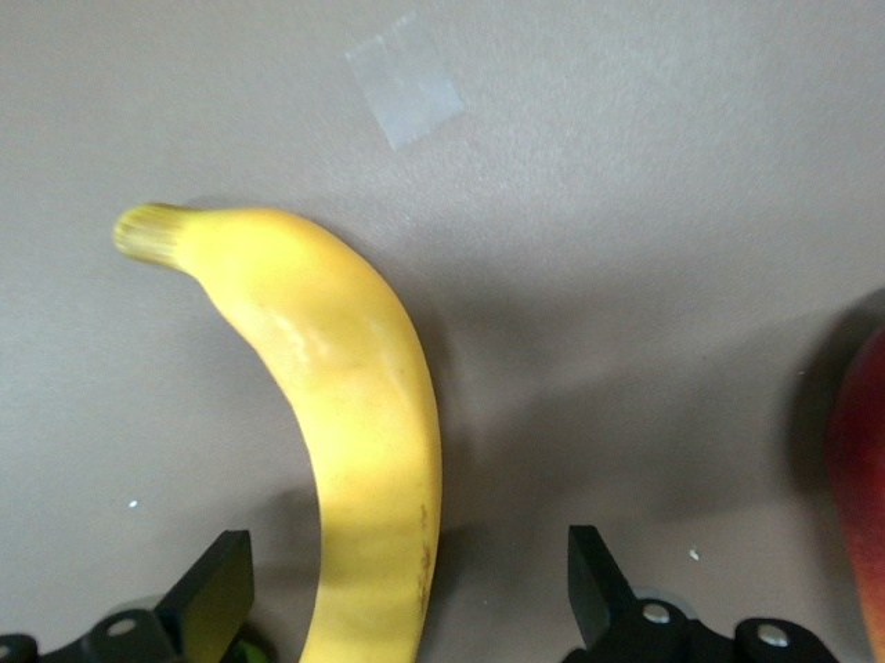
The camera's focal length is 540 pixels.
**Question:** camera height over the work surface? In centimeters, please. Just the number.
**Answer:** 15.8

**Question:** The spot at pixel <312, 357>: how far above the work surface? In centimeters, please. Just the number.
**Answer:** 3.2

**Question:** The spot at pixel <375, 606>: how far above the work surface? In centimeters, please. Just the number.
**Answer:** 3.7

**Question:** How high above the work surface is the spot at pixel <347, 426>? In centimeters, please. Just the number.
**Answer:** 3.4

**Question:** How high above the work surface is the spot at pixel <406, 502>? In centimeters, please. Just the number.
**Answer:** 3.5

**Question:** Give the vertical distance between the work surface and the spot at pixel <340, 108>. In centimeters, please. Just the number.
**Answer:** 0.0

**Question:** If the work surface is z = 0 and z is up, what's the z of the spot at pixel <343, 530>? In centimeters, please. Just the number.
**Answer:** 3.6

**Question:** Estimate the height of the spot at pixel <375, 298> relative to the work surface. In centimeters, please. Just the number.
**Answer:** 2.4

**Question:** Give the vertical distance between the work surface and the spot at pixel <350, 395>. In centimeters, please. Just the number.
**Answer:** 3.3

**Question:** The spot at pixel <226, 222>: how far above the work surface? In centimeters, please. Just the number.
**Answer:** 1.8

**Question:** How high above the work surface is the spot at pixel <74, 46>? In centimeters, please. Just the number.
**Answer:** 0.0

